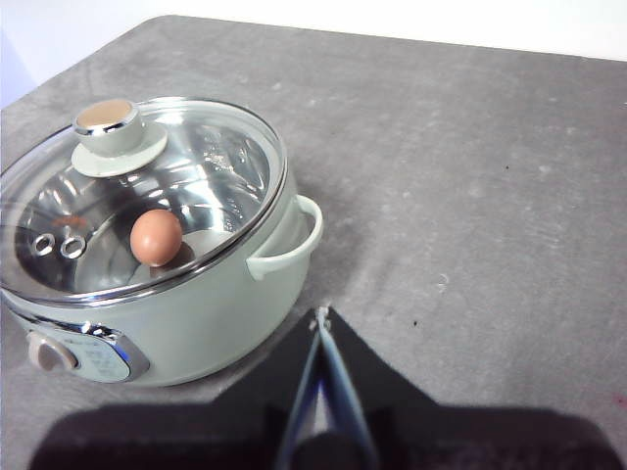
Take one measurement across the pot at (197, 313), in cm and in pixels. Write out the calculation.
Real span ≈ 26.0 cm
Opposite edges: (161, 97), (161, 385)
Apparent span = 385 − 97 = 288 px
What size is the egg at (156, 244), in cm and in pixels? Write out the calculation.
Real span ≈ 5.1 cm
Opposite edges: (156, 209), (156, 266)
Apparent span = 266 − 209 = 57 px
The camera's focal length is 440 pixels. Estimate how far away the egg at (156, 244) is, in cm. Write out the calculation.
Distance from the camera = focal length × real span / apparent span = 440 × 5.1 / 57 = 39.4 cm
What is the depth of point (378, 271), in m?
0.433
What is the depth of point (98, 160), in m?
0.319
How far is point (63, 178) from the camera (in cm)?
38.5
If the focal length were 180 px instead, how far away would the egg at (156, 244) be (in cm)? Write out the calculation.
Distance from the camera = focal length × real span / apparent span = 180 × 5.1 / 57 = 16.1 cm
